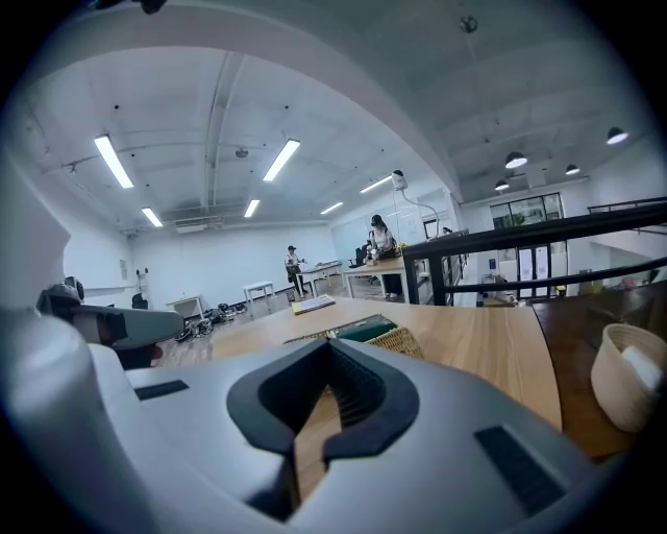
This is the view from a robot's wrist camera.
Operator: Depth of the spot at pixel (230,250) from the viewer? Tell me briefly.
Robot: 4.87 m, roughly.
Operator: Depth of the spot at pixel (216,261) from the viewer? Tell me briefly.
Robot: 4.55 m, roughly.
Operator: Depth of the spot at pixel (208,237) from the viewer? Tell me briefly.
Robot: 4.49 m, roughly.
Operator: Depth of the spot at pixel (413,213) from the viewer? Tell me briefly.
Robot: 4.76 m, roughly.
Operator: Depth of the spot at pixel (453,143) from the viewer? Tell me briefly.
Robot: 2.90 m, roughly.
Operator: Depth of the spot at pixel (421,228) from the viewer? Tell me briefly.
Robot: 4.69 m, roughly.
